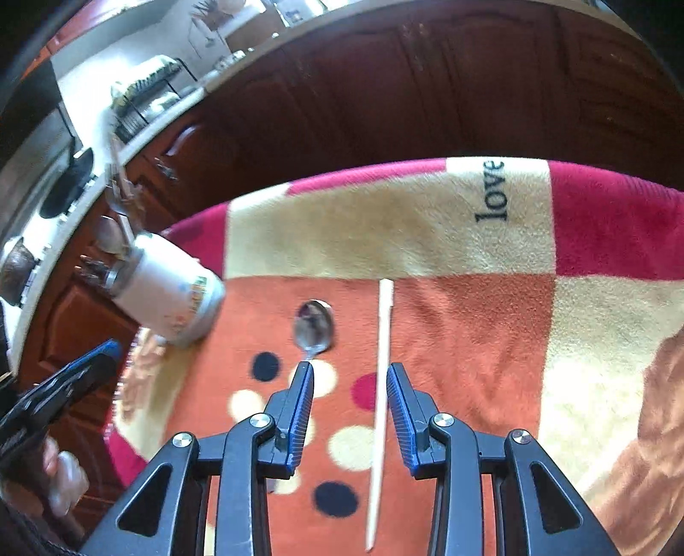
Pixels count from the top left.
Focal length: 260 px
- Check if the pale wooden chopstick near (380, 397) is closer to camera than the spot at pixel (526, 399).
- no
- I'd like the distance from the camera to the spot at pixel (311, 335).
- ~0.206 meters
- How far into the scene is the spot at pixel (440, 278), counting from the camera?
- ~0.184 meters
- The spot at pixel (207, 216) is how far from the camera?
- ~0.324 meters
